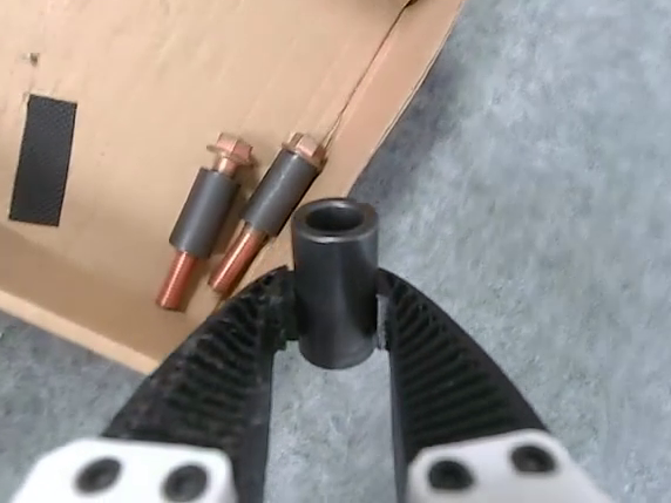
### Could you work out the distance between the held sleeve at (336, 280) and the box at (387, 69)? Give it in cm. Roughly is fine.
13

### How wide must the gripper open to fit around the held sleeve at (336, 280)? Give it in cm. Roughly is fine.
2

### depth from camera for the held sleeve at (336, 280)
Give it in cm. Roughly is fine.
12

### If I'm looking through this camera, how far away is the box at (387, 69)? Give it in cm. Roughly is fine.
22

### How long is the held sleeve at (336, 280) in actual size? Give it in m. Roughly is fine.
0.04

